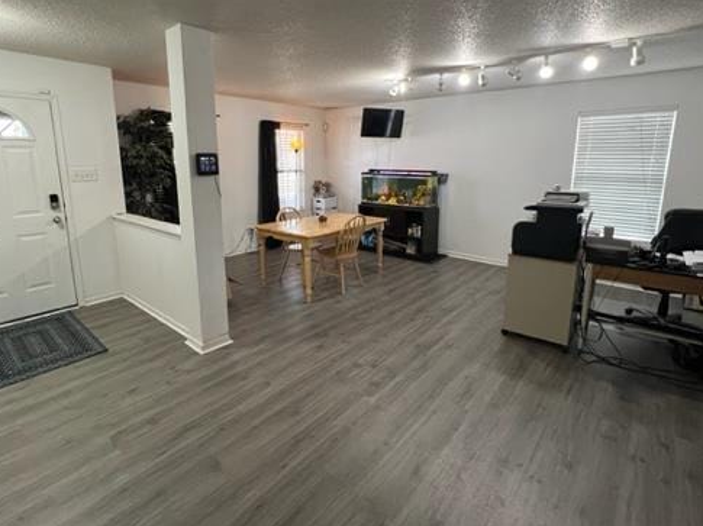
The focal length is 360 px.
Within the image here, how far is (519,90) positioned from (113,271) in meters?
5.25

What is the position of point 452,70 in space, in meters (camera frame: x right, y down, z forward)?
(1.02, -1.98, 3.57)

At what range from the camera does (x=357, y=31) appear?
8.01ft

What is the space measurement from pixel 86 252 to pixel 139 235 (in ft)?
2.51

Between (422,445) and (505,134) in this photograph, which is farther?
(505,134)

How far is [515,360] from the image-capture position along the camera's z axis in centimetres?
285

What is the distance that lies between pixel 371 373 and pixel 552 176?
11.7ft

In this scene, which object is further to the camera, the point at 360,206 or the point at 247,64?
the point at 360,206

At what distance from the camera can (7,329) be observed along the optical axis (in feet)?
10.2

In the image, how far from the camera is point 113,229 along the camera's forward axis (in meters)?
3.72

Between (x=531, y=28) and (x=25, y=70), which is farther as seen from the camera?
(x=25, y=70)

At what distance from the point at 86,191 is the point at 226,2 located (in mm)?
2570

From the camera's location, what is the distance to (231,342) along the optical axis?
9.79 ft

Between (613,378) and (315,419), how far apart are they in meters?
2.05

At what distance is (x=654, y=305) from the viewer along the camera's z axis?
3.92 meters

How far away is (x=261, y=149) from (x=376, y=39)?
10.9 feet

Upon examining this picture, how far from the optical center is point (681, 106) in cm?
371

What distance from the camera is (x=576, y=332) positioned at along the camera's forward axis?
3.23 m

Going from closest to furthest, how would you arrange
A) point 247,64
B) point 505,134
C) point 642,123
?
point 247,64
point 642,123
point 505,134

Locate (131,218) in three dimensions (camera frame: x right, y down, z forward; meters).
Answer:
(-2.18, -0.46, 3.47)

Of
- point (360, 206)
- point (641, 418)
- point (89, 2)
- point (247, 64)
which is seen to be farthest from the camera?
point (360, 206)

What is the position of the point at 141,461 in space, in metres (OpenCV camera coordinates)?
(-1.05, 0.97, 1.88)

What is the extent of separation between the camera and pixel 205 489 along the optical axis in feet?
5.73
